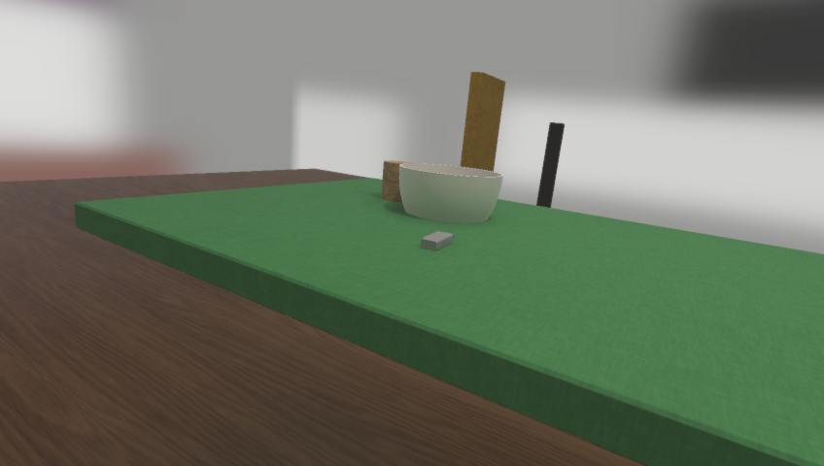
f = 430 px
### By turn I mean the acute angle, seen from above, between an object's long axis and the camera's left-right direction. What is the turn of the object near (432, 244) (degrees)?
63 deg

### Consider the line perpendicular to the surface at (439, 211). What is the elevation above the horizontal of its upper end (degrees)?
19 deg

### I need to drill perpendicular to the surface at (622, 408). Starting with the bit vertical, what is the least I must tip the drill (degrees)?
90 deg

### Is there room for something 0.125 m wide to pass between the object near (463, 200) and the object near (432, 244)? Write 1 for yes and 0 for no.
0

